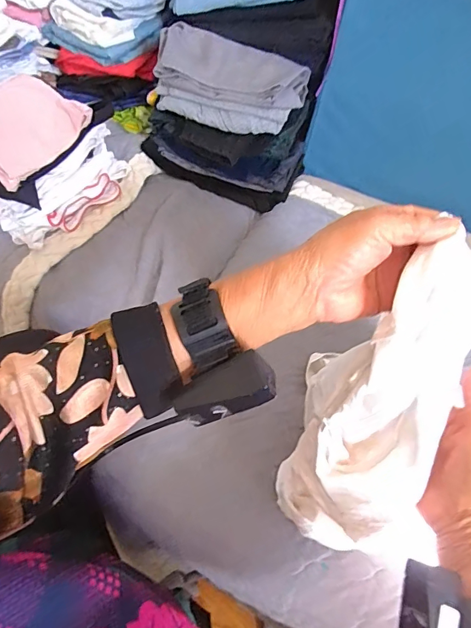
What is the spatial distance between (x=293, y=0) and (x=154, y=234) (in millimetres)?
444

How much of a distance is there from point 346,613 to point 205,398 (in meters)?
0.331

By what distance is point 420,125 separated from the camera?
29.36 inches

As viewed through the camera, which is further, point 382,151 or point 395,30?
point 382,151

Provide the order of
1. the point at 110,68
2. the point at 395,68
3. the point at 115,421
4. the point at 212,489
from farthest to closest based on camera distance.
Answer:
the point at 110,68 > the point at 395,68 > the point at 212,489 > the point at 115,421

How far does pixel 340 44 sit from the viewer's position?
0.686 metres

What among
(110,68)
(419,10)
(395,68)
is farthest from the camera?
(110,68)

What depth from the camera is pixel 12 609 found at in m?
0.208

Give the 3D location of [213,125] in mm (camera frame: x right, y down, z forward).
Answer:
(-36, -314, 690)

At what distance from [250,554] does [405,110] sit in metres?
0.735

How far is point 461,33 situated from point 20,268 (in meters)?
0.761

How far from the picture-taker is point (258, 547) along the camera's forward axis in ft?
1.537

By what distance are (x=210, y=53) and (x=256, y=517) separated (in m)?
0.686

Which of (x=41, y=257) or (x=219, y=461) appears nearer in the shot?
(x=219, y=461)

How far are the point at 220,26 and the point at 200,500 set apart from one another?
0.757 m

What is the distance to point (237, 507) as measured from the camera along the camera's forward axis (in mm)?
484

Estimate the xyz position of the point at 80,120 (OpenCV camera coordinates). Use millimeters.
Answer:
(-243, -306, 654)

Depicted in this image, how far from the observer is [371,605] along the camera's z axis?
444 millimetres

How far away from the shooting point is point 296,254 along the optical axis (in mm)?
289

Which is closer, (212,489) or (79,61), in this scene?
(212,489)

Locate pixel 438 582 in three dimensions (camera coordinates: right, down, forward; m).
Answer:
(0.128, 0.169, 0.267)

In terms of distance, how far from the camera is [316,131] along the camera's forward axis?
789mm

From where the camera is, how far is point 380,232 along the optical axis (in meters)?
0.274
